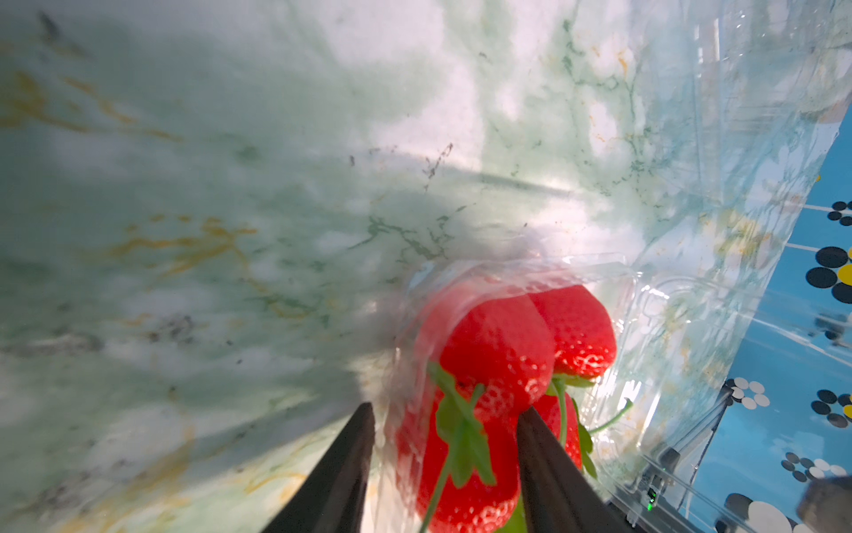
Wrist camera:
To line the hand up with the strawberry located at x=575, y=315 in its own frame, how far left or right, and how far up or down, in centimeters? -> right: 4.9, then up: 2.0
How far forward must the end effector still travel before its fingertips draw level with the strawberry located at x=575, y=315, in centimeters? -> 2.4
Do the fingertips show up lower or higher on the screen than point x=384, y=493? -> Higher.
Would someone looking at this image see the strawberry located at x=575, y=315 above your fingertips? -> Yes.
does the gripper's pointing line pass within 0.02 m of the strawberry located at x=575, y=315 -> No.
